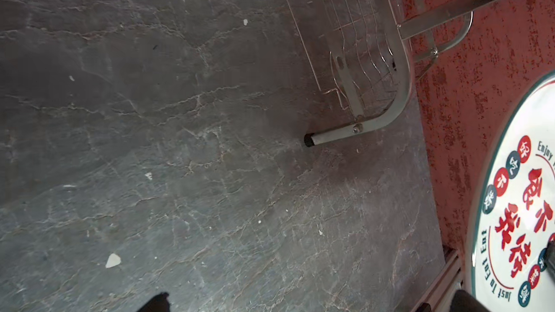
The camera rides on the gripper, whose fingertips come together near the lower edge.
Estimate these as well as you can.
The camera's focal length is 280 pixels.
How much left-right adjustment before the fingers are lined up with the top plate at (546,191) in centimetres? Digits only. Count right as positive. +18.3
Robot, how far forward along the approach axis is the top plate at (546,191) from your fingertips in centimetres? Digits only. 11.8
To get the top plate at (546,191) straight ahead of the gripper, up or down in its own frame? down
